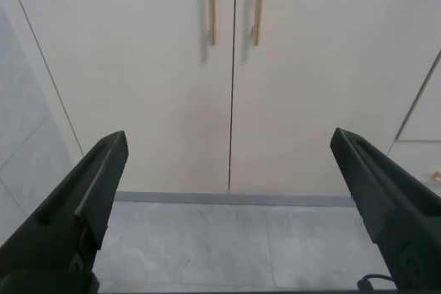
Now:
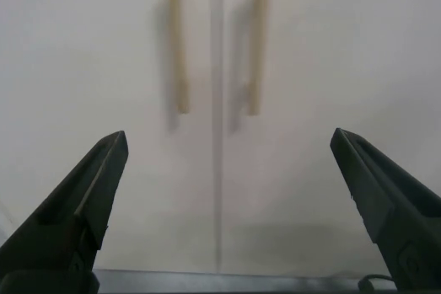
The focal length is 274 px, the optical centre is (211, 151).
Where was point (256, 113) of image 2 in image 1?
[258, 44]
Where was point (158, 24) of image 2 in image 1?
out of view
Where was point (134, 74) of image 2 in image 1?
[185, 19]
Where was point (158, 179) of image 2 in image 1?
[192, 100]
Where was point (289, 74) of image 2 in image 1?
[278, 19]
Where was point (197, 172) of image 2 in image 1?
[219, 93]
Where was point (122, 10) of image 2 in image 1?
out of view
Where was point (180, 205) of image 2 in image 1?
[205, 123]
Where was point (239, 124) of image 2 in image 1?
[247, 55]
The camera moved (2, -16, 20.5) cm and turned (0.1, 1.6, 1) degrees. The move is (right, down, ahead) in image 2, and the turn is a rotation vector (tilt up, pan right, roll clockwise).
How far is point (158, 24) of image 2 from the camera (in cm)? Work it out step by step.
Same point in image 1: out of view, so can't triangulate
Estimated depth ≈ 26.7 cm
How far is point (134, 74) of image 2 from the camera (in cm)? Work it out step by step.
Same point in image 1: (185, 19)
Lens distortion: small
With the camera's turn undone = (185, 19) rotated by (-0.1, -1.6, -1) degrees = (175, 20)
Shift in y = 20 - 74 = -54 px
Pixels from centre = 20 - 151 = -131 px
Depth = (focal length · move down - pixels from centre · move ahead) / shift = (274 · (-16) - (-131) · 20.5) / (-54) = (-4384 - (-2685.5)) / (-54) = -1698.5 / (-54) = 31.5 cm
